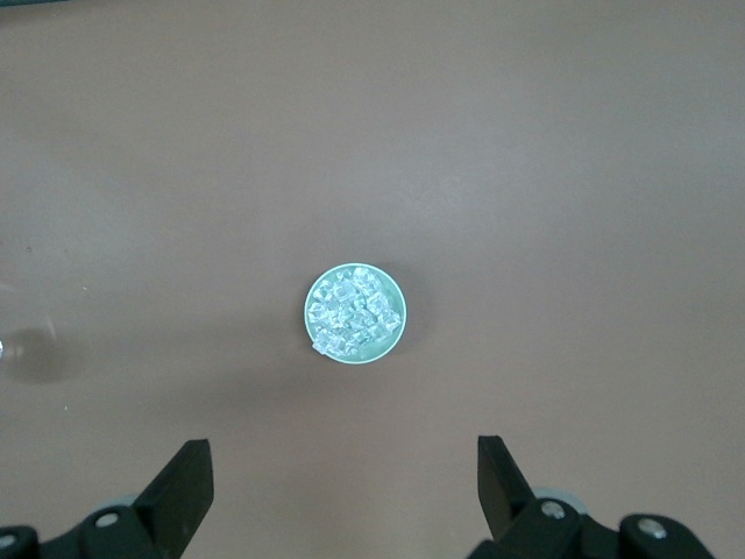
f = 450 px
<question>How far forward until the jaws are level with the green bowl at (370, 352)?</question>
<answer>43.9 cm</answer>
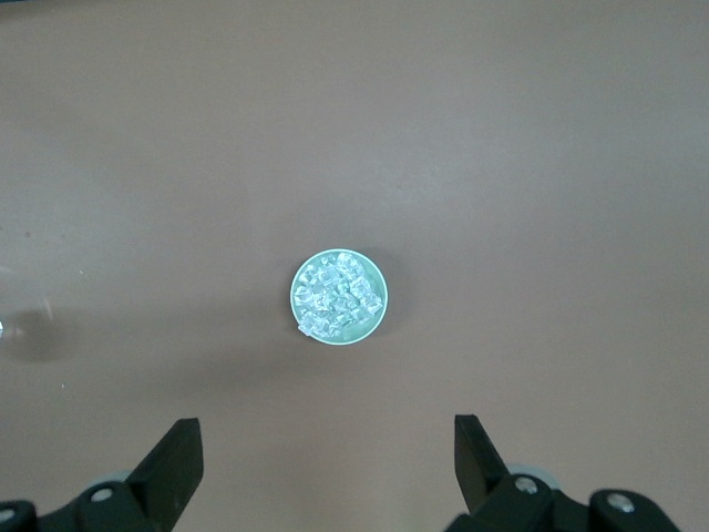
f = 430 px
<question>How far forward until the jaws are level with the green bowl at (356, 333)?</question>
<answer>43.8 cm</answer>
